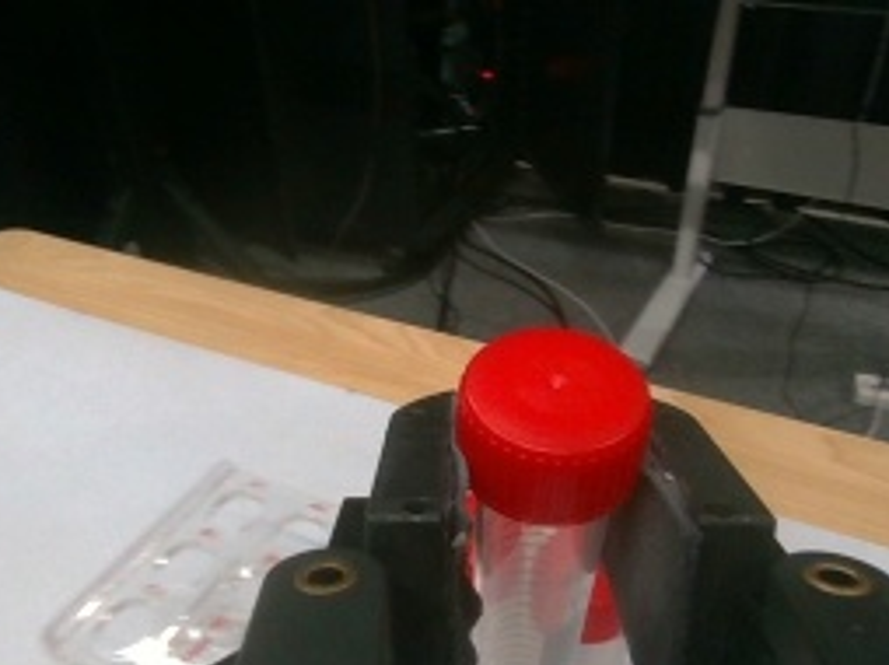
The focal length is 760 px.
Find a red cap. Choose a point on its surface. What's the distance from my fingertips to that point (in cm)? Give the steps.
Where the fingertips would meet: at (520, 463), depth ≈ 11.2 cm
Red cap: at (551, 393), depth ≈ 8.1 cm
Ahead = object depth - fingertip depth = 8.1 - 11.2 = -3.1 cm
Right of the fingertips ≈ 0.1 cm
Down from the fingertips ≈ -0.9 cm
Distance = √(ahead² + right² + down²) = √((-3.1)² + 0.1² + (-0.9)²) = 3.2 cm
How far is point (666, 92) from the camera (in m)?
1.932
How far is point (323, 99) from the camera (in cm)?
142.1
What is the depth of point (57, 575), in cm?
31.2
